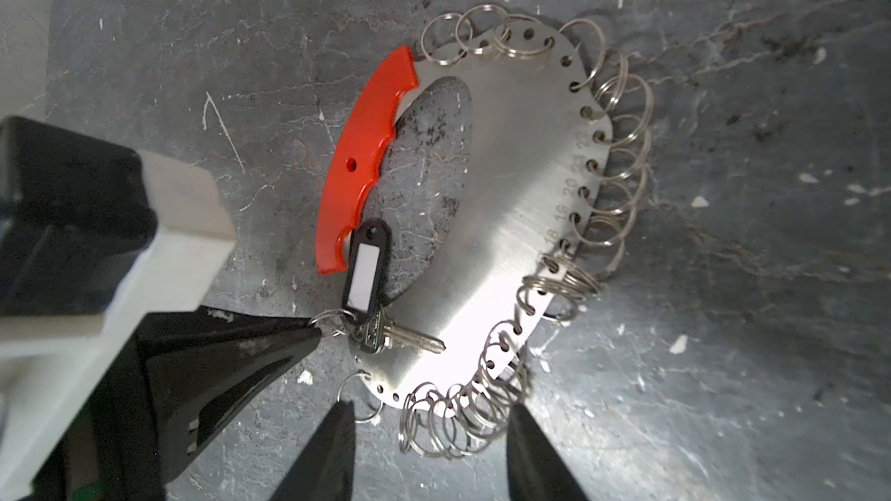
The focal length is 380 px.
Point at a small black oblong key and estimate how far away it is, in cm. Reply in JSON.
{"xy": [371, 238], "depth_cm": 19.3}
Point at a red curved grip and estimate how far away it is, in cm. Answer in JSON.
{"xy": [368, 134], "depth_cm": 19.2}
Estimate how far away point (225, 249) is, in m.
0.104
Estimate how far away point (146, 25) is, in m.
0.316
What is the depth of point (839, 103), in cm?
10.8
